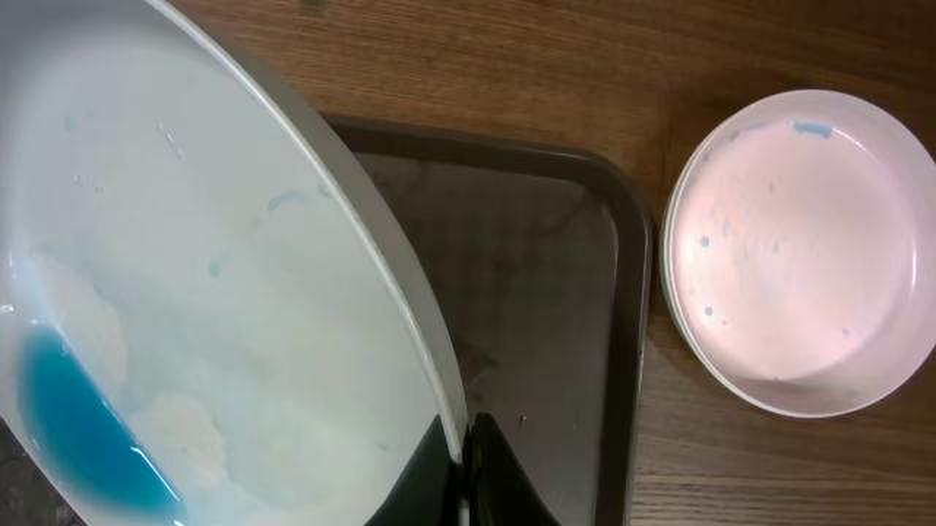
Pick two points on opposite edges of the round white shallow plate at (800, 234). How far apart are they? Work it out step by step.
Actual size ≈ 19.3 cm
Opposite edges: (799, 91), (799, 415)
Size in pixels = 415 - 91 = 324 px
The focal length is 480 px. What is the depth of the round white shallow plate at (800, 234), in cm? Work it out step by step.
Depth = focal length * actual size / size in pixels = 480 * 19.3 / 324 = 28.6 cm
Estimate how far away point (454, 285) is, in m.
0.26
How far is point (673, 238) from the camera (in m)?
0.27
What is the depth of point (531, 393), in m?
0.26
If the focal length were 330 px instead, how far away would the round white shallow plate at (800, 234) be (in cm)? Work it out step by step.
Depth = focal length * actual size / size in pixels = 330 * 19.3 / 324 = 19.7 cm
